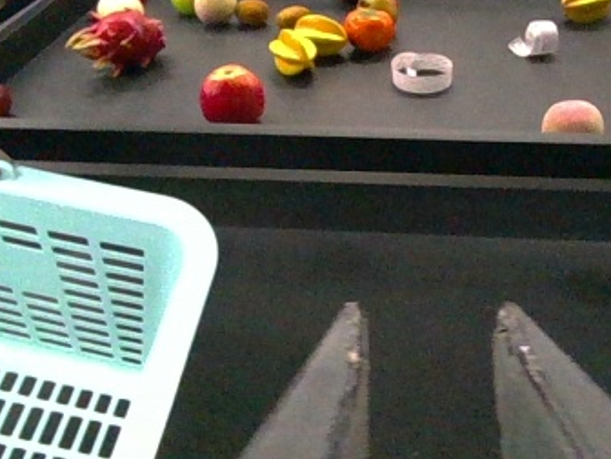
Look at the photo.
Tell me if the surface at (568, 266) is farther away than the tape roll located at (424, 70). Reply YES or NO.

NO.

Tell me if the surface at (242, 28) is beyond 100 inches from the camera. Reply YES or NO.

NO.

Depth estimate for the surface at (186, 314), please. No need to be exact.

Somewhere near 39 centimeters.

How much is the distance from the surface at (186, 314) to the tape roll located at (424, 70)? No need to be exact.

It's about 85 centimeters.

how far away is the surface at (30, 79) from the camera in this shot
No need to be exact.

Depth: 124 centimeters.

